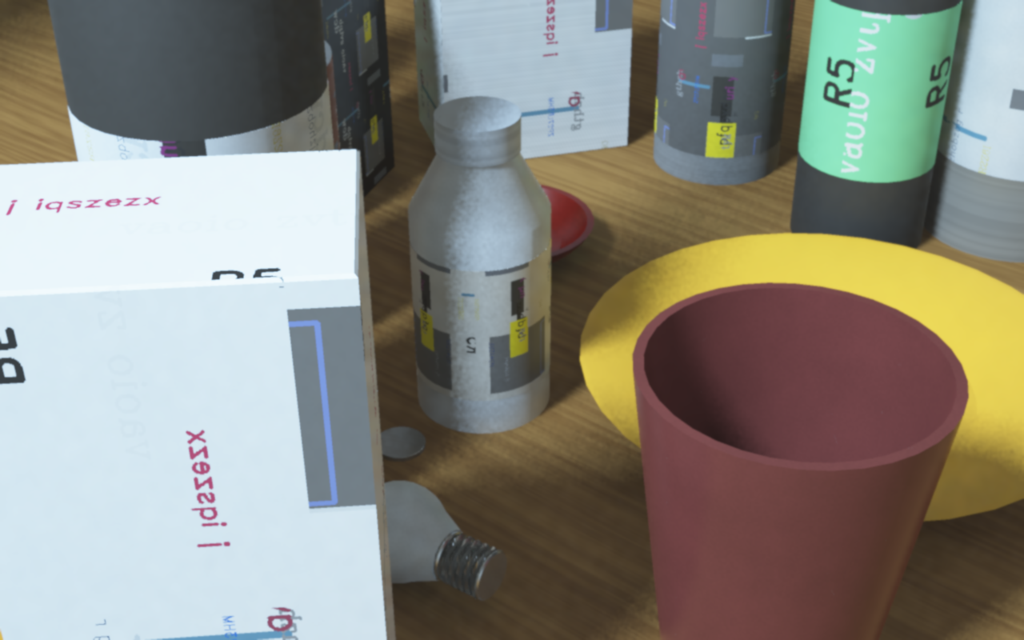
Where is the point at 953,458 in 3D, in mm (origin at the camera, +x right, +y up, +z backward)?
(157, -49, -492)

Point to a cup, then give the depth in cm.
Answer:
(797,404), 41.3 cm

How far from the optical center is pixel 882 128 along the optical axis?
0.585 meters

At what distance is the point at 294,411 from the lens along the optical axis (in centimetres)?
30.1

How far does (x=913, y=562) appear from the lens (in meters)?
0.454

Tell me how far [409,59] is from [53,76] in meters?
0.208

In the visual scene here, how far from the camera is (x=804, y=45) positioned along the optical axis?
842 mm

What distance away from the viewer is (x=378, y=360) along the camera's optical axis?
21.92 inches

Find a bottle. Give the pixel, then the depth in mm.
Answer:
(481, 273), 478 mm

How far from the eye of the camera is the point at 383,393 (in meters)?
0.537

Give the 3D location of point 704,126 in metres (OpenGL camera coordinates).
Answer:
(0.093, 0.094, -0.670)

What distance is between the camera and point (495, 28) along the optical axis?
669mm

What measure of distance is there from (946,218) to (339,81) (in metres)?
0.282

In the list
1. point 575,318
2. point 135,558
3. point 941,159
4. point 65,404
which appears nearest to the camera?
point 65,404

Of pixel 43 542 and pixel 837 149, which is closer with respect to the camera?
pixel 43 542

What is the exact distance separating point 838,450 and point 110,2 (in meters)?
0.242

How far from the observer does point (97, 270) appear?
0.286 metres

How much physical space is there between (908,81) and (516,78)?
19.8 cm

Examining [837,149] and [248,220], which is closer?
[248,220]
